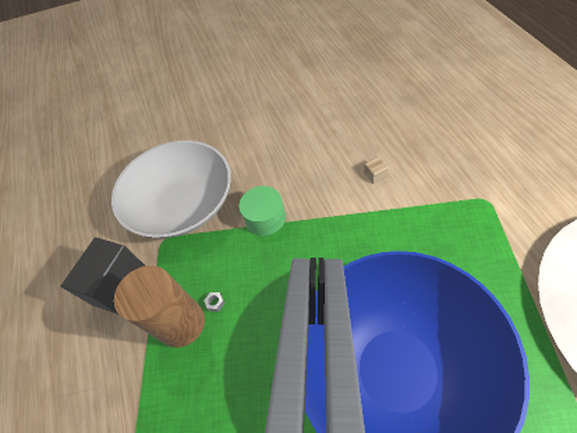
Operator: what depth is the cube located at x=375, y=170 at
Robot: approximately 42.3 cm
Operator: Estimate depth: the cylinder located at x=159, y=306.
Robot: approximately 30.0 cm
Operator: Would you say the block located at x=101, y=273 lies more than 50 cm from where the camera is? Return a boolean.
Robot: false
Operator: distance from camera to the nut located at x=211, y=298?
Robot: approximately 38.3 cm
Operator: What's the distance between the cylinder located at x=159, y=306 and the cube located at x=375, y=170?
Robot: approximately 25.9 cm
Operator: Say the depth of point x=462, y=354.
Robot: approximately 31.5 cm
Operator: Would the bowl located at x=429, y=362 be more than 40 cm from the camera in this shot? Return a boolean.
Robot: false
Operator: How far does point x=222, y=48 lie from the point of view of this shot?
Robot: approximately 60.8 cm
